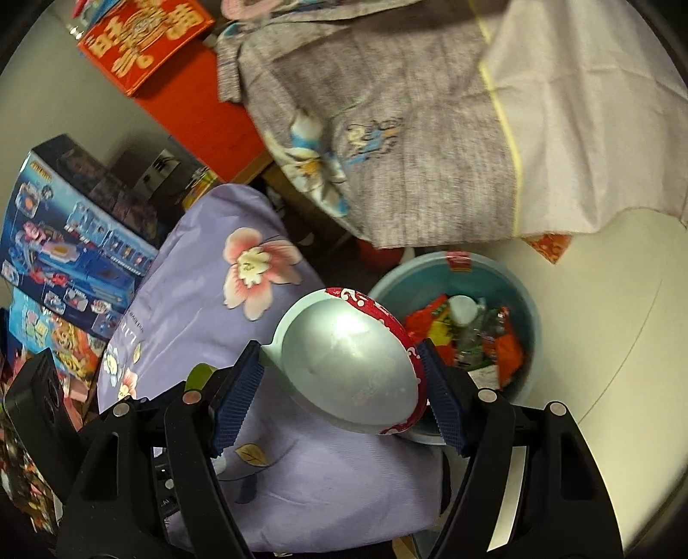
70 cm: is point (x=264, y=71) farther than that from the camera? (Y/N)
N
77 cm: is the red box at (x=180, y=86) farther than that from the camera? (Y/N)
N
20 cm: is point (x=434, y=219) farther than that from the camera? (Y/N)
Y
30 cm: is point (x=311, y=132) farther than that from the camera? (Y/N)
Y
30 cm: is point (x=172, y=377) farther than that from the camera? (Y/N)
Y
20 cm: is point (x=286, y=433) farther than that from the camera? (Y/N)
Y
